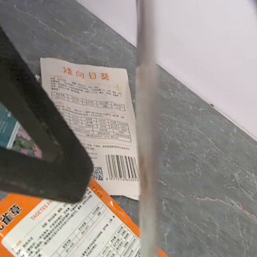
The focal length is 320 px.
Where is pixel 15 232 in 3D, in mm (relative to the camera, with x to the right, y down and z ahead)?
(-92, 80, 259)

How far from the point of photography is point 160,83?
0.505 meters

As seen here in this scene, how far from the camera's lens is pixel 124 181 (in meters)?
0.343

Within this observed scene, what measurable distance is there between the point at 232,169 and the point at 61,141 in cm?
40.4

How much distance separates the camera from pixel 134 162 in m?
0.367

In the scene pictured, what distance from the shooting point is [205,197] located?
1.299 ft

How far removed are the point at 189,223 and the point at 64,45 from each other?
0.280 meters

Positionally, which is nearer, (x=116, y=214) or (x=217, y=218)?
(x=116, y=214)

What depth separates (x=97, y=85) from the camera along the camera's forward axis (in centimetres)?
41.7

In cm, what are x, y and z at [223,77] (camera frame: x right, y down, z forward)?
(15.0, -7.3, 49.5)

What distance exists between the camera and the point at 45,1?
0.498 meters

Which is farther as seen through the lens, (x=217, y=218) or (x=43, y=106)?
(x=217, y=218)

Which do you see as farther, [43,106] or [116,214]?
[116,214]

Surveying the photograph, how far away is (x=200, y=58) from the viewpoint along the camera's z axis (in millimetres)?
494

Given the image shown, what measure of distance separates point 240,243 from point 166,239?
10.8 cm

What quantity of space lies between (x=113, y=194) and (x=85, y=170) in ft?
0.762

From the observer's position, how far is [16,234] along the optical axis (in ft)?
0.848

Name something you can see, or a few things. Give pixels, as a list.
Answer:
- pink packet (144, 121)
